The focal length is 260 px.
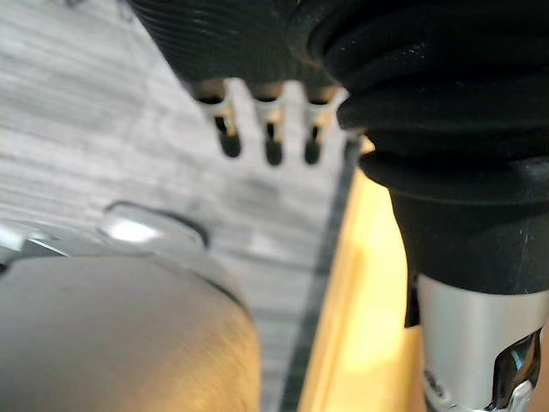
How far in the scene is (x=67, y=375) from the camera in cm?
6.7

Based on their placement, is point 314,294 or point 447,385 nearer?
point 447,385

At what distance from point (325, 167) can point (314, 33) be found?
0.60 meters

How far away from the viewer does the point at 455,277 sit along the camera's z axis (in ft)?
0.24

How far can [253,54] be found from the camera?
0.09 m

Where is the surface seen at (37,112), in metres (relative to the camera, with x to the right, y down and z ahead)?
(-0.435, -0.181, 0.456)

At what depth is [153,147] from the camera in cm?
51.8

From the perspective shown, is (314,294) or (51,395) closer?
(51,395)

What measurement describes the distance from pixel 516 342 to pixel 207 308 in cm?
11.7

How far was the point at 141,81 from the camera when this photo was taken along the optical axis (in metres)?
0.51

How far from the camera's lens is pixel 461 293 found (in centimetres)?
7.8

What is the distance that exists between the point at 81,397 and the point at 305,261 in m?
0.59

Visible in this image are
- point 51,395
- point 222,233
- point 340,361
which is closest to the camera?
point 51,395

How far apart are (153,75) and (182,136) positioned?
12.8 cm

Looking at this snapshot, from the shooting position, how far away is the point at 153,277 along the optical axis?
114mm

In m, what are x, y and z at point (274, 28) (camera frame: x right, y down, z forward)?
(-0.002, -0.052, 0.073)

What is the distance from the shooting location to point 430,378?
0.10 meters

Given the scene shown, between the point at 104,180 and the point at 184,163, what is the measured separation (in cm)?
14.7

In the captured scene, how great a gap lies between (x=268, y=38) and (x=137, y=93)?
0.55 metres

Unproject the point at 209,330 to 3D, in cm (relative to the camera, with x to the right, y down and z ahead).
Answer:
(-3.2, 5.0, 11.3)

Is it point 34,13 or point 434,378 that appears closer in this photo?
point 434,378

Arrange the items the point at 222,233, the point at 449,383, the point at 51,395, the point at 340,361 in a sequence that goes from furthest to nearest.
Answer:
the point at 222,233 → the point at 340,361 → the point at 449,383 → the point at 51,395

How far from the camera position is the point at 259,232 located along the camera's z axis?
0.60 meters
